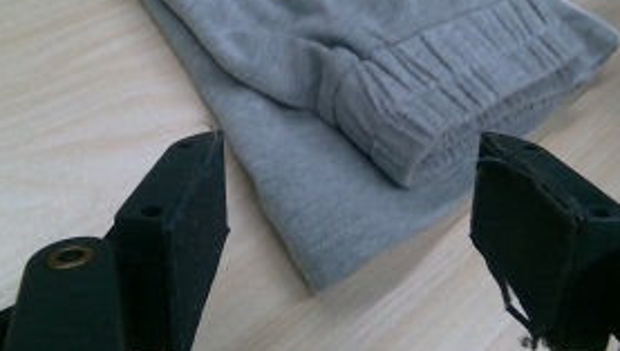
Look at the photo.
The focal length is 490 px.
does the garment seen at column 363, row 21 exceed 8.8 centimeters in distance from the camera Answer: Yep.
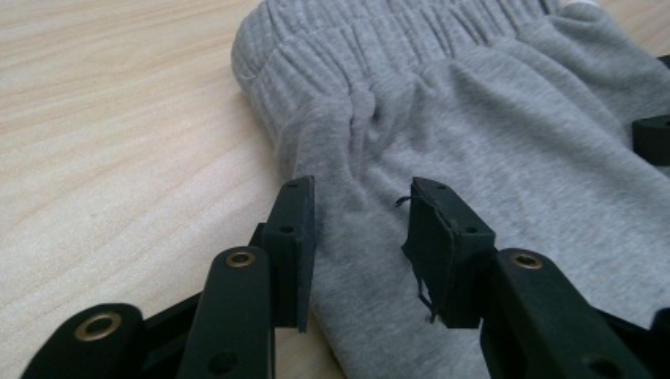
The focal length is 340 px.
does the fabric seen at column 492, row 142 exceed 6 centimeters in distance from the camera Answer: Yep.
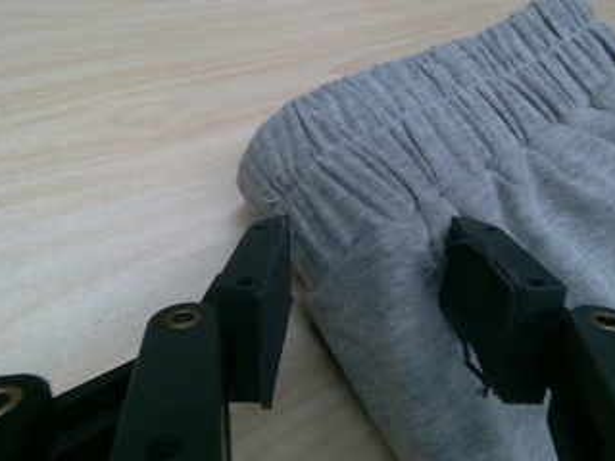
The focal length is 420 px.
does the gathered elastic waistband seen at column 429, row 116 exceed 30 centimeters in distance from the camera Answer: Nope.
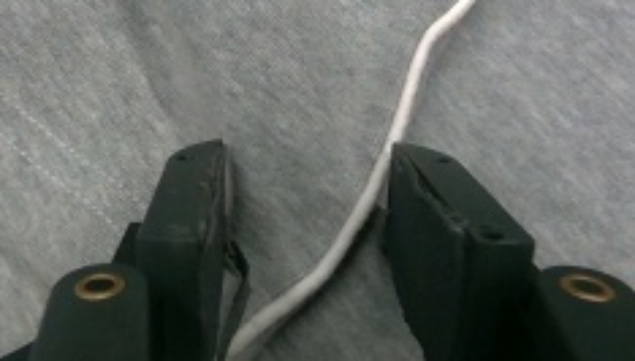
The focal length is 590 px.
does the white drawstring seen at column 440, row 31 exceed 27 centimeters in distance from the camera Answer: Nope.
